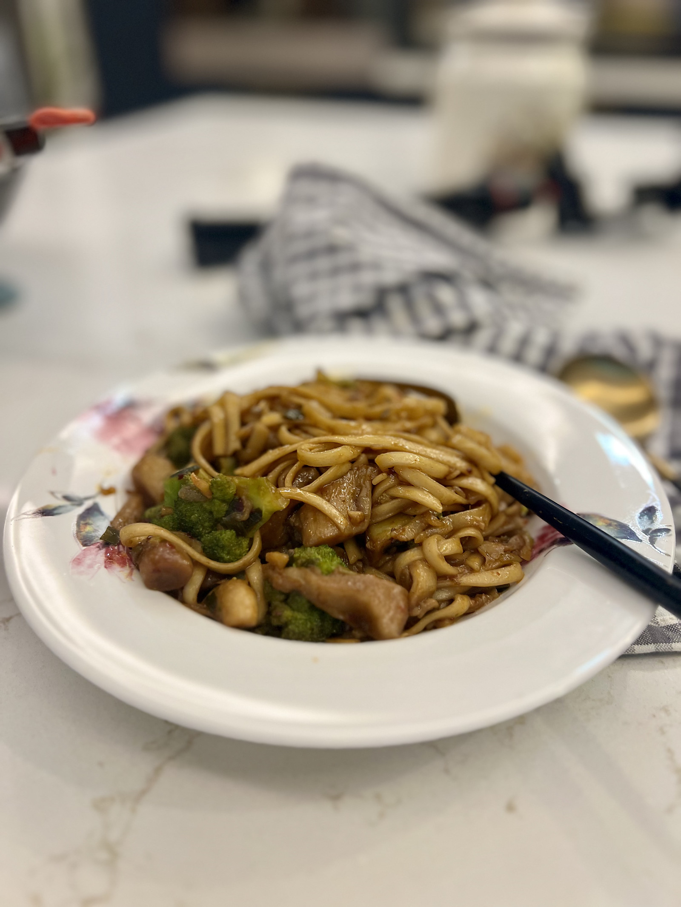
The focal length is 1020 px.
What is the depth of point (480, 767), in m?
0.356
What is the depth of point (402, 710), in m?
0.327
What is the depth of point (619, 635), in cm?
34.9
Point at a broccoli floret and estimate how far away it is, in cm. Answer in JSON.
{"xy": [303, 619], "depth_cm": 38.2}
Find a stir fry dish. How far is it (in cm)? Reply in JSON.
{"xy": [324, 510], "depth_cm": 41.0}
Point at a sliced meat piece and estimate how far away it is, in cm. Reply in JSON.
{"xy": [348, 598], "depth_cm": 37.8}
